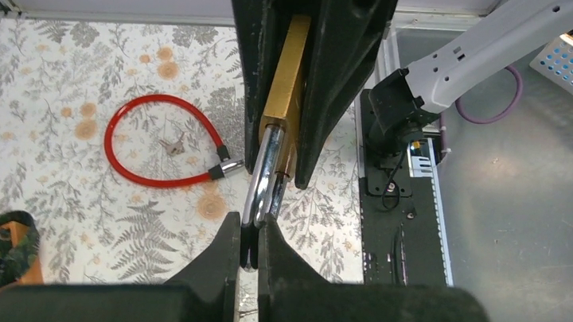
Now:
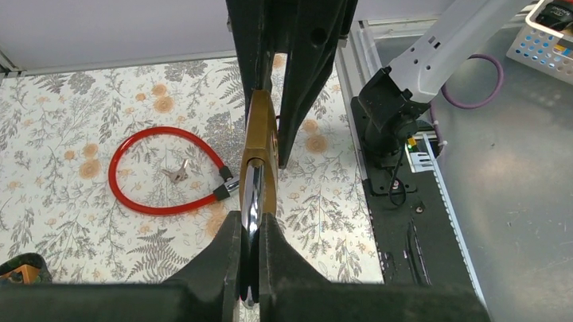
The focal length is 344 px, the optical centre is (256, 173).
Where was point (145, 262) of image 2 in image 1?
[133, 232]
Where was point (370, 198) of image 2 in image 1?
[364, 197]
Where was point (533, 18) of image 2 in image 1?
[567, 31]
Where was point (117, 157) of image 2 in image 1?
[115, 121]
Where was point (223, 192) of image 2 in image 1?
[218, 172]
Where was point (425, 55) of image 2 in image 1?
[446, 65]
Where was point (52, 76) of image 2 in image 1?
[53, 23]
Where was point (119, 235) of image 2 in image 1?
[110, 202]
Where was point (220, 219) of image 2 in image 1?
[212, 199]
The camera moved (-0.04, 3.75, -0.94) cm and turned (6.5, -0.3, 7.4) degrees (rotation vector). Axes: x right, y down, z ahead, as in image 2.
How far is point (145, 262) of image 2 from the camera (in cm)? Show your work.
Match in image 1: (133, 232)
Lens distortion: small
With the camera's turn undone = (133, 232) rotated by (-6.5, 0.3, -7.4) degrees = (143, 289)
Disparity in y = 289 - 262 = 27 px
Pixels from centre = 289 - 173 = 116 px
Depth = (focal length · move down - pixels from centre · move ahead) / disparity = (344 · 3.75 - 116 · (-0.94)) / 27 = (1290 - (-109.04)) / 27 = 1399.04 / 27 = 51.8 cm
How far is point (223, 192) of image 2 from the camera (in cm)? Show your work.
Match in image 1: (218, 172)
Lens distortion: small
With the camera's turn undone = (218, 172) rotated by (-6.5, 0.3, -7.4) degrees = (222, 216)
Disparity in y = 216 - 192 = 24 px
Pixels from centre = 216 - 173 = 43 px
Depth = (focal length · move down - pixels from centre · move ahead) / disparity = (344 · 3.75 - 43 · (-0.94)) / 24 = (1290 - (-40.42)) / 24 = 1330.42 / 24 = 55.4 cm
